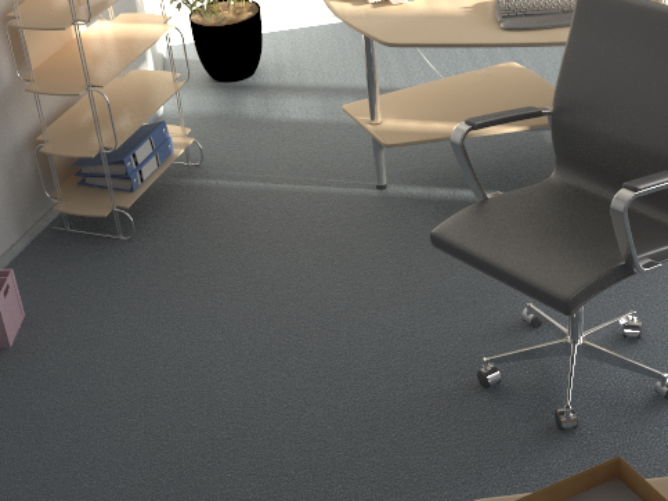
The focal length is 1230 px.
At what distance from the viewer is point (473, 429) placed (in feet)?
11.6

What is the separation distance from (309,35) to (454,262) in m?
2.16

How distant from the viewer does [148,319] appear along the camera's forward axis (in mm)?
4118

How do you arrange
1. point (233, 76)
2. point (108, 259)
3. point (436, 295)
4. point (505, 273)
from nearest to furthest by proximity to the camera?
point (505, 273) → point (436, 295) → point (108, 259) → point (233, 76)

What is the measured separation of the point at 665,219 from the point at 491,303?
762 millimetres

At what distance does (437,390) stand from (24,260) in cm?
171

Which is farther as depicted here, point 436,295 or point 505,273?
point 436,295

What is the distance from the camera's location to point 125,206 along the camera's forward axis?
450 centimetres

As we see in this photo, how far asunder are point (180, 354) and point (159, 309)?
0.92ft

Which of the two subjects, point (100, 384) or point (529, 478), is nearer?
point (529, 478)

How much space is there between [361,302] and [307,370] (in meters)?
0.38

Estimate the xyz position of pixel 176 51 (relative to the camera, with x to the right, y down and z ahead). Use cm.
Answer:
(-78, -99, 602)

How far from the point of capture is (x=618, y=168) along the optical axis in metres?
3.47

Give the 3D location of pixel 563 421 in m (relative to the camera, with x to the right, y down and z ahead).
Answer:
(0.62, 0.46, 3.47)

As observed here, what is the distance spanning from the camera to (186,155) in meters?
5.08

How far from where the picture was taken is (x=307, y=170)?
487 cm

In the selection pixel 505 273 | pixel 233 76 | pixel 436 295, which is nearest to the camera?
pixel 505 273

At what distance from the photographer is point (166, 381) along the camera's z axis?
12.6ft

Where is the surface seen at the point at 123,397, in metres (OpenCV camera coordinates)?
(-0.65, 0.45, 3.77)

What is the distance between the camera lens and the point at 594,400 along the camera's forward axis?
142 inches

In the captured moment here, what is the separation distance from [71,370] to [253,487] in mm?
846

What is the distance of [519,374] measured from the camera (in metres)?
3.72

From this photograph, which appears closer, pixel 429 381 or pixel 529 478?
pixel 529 478
